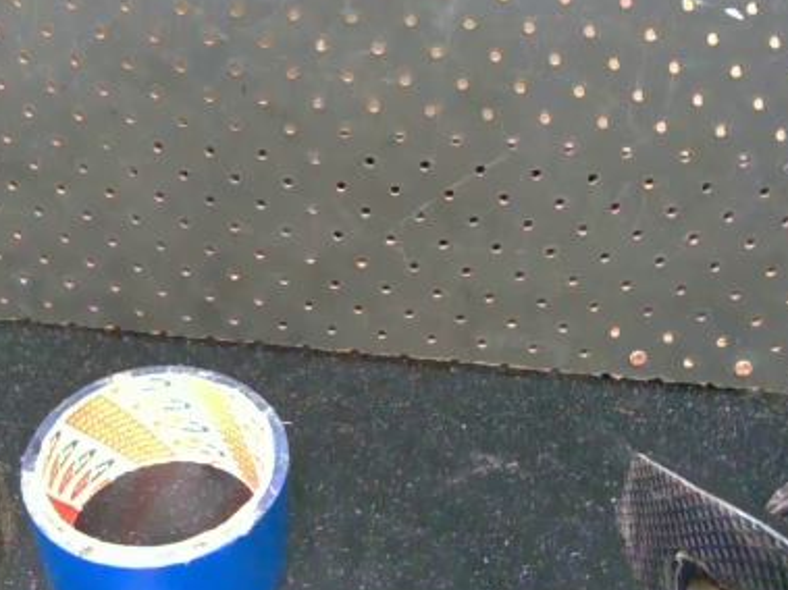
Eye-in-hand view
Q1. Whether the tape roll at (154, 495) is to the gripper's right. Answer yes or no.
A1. no

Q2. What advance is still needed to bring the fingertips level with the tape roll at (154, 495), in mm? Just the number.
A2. 126

